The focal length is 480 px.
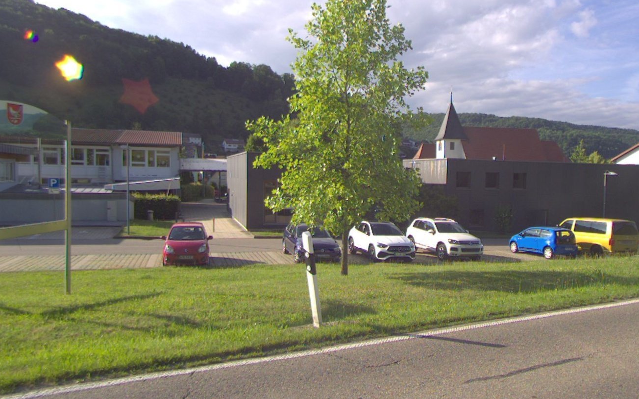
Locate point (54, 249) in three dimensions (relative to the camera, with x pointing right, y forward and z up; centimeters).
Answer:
(-1106, 2068, -200)

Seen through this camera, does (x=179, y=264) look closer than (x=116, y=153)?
Yes

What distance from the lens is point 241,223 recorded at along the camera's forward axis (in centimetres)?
3333

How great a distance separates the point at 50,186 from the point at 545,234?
28446 millimetres

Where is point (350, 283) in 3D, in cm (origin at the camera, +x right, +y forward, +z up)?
(63, 983, -166)

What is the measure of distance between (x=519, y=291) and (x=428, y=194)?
24961 mm

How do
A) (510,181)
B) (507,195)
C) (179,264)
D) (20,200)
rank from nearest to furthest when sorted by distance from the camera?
(179,264) → (20,200) → (507,195) → (510,181)

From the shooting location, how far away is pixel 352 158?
11.5m

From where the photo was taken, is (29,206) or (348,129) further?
(29,206)

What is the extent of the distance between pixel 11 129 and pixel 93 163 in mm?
41787

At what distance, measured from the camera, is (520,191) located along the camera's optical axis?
37.1 meters

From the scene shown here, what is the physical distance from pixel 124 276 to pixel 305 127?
6256 mm

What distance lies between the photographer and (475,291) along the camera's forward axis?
928cm

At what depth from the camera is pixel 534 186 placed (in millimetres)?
37620

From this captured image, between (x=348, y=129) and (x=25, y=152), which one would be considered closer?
(x=348, y=129)

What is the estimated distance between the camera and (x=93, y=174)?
4761cm

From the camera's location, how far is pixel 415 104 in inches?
508

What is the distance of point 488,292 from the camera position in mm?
9295

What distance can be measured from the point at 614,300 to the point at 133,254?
57.3 feet

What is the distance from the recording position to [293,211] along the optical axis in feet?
37.9

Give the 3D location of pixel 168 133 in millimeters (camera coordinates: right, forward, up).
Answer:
(-16076, 52360, 6737)

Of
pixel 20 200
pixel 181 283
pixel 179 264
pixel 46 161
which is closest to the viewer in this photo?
pixel 181 283

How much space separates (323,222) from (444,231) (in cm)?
1204
